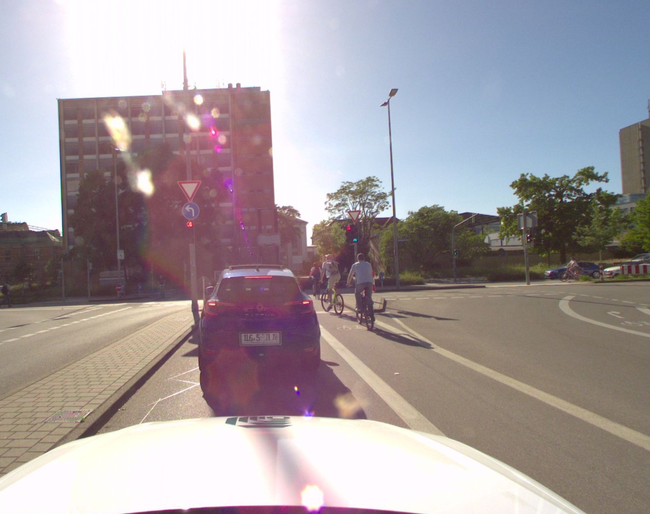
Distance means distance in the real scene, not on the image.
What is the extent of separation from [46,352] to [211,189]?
49979 millimetres

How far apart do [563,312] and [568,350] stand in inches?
229

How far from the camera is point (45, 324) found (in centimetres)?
1199

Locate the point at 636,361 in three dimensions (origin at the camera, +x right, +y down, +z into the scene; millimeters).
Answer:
(4653, 1595, 7062)

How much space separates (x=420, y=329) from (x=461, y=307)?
5.40m

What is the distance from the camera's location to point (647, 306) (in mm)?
13838

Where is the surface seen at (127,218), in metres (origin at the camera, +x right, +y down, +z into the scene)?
(-25.88, -5.02, 47.72)

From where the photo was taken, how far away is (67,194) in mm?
71447

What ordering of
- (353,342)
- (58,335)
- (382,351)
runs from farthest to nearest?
(58,335) > (353,342) > (382,351)

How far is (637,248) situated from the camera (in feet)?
208

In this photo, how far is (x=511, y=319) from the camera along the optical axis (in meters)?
11.7

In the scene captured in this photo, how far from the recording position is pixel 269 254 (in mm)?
66346

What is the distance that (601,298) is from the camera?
15802 millimetres

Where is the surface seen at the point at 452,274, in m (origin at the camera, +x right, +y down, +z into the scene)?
(13.57, 2.00, 47.46)

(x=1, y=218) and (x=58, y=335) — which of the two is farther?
(x=1, y=218)

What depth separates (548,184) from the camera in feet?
168

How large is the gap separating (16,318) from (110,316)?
182 inches

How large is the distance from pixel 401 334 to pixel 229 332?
496 cm

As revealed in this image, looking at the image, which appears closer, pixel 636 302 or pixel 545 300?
pixel 636 302

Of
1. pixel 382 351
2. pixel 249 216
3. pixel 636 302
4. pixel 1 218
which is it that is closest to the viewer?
pixel 382 351

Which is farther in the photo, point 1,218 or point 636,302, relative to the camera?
point 1,218

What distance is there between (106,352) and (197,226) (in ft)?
160

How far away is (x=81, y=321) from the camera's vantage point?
12.1 meters
